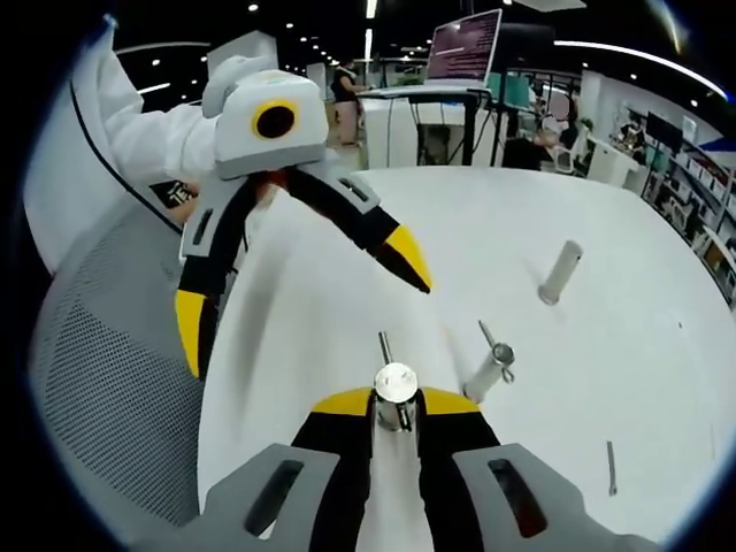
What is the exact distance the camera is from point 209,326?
0.115m

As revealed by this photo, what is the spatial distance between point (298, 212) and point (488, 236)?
0.270 meters

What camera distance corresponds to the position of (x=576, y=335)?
17.3cm

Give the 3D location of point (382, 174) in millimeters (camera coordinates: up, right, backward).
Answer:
(205, 0, -432)

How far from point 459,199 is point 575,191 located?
0.346 meters

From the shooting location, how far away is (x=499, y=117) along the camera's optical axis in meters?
1.284

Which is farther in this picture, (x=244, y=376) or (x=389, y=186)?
(x=389, y=186)

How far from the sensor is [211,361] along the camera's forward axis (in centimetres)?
17.4

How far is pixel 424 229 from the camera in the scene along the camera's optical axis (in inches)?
11.55

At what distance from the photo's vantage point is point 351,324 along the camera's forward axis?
0.658 feet

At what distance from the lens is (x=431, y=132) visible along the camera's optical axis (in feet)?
6.437

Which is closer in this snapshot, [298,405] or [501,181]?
[298,405]

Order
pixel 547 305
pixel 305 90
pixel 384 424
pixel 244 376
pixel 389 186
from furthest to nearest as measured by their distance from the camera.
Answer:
pixel 389 186 > pixel 547 305 > pixel 244 376 > pixel 384 424 > pixel 305 90

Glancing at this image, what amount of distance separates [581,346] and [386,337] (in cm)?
18.0

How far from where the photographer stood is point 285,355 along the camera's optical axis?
0.592 feet

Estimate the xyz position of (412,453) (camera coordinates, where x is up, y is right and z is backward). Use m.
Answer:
(-0.107, 0.019, -0.126)

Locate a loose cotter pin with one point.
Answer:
(611,465)

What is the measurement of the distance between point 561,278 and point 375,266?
0.605 ft
